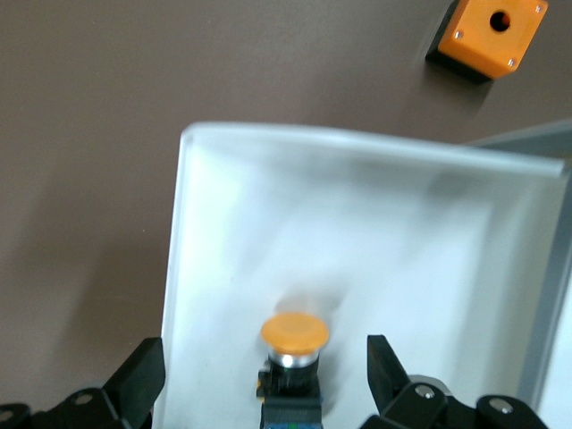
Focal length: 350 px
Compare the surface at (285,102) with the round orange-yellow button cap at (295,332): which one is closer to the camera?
round orange-yellow button cap at (295,332)
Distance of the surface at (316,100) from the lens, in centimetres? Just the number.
41.0
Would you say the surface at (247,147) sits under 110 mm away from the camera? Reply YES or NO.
NO
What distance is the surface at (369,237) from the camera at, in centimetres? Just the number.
21.9
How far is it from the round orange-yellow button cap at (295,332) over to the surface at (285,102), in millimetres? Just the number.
287
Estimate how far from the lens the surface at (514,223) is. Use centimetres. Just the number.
21.8
